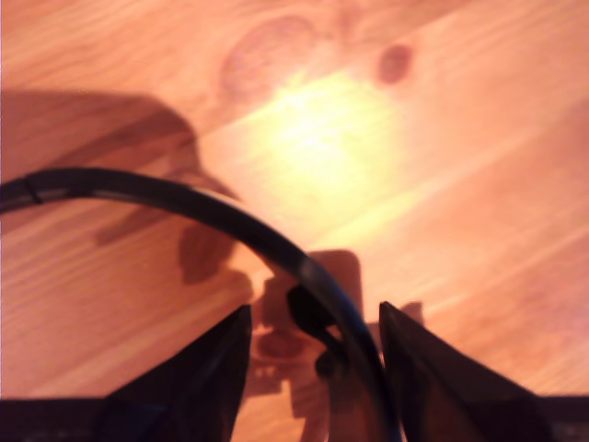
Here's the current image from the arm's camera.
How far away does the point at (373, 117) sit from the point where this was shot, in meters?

0.134 meters, roughly.

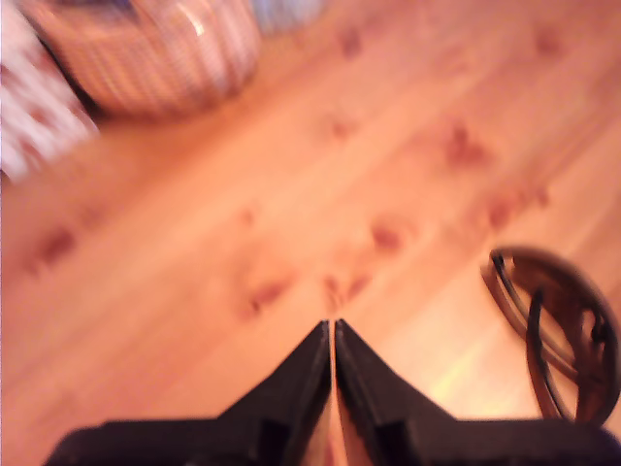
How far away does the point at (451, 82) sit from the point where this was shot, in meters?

0.467 meters, roughly.

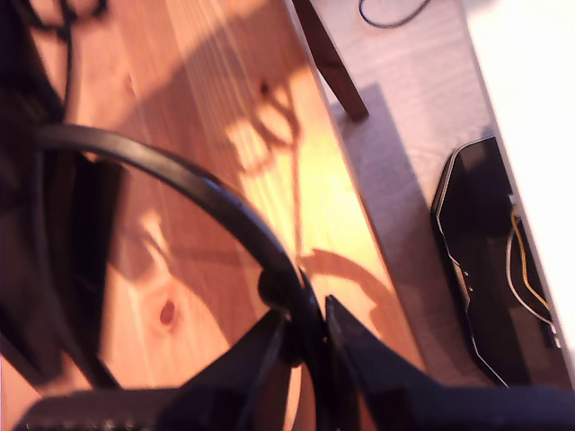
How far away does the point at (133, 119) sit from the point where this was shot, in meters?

0.301 meters, roughly.

